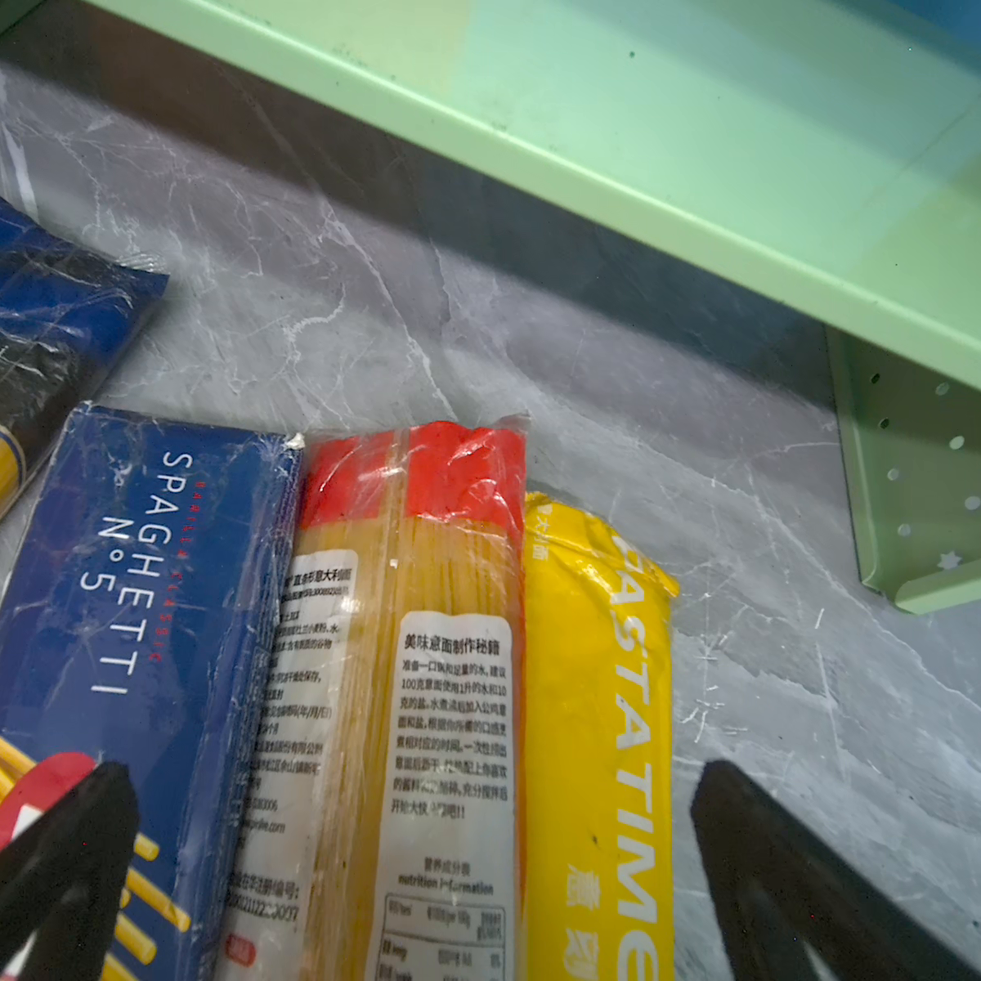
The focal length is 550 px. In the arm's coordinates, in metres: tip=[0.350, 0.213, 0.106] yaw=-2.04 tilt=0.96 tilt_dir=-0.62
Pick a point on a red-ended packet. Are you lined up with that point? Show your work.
Red-ended packet: pixel (378, 863)
Spot straight below the gripper: (370, 786)
Error right in the picture ≈ 0.003 m
Error up in the picture ≈ -0.015 m
Picture right, in the arm's axes = (cos(yaw), sin(yaw)) = (cos(-2.04), sin(-2.04)) = (-0.452, -0.892)
Picture up, in the arm's axes = (-sin(yaw), cos(yaw)) = (0.892, -0.452)
Move = error right × picture right + error up × picture up = 0.003 × (-0.452, -0.892) + (-0.015) × (0.892, -0.452) = (-0.015, 0.004) m
Goal = tip + move = (0.350, 0.213) + (-0.015, 0.004) = (0.335, 0.217) m
Distance to move = √((-0.015)² + 0.004²) = 0.016 m
Lined up (within 0.02 m)? 0.016 < 0.02, so yes
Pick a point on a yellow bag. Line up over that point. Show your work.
Yellow bag: pixel (597, 665)
Spot straight below the gripper: (370, 786)
Error right in the picture ≈ 0.075 m
Error up in the picture ≈ 0.033 m
Picture right, in the arm's axes = (cos(yaw), sin(yaw)) = (cos(-2.04), sin(-2.04)) = (-0.452, -0.892)
Picture up, in the arm's axes = (-sin(yaw), cos(yaw)) = (0.892, -0.452)
Move = error right × picture right + error up × picture up = 0.075 × (-0.452, -0.892) + 0.033 × (0.892, -0.452) = (-0.004, -0.082) m
Goal = tip + move = (0.350, 0.213) + (-0.004, -0.082) = (0.346, 0.131) m
Distance to move = √((-0.004)² + (-0.082)²) = 0.082 m
Lined up before the move (within 0.02 m)? 0.082 ≥ 0.02, so no
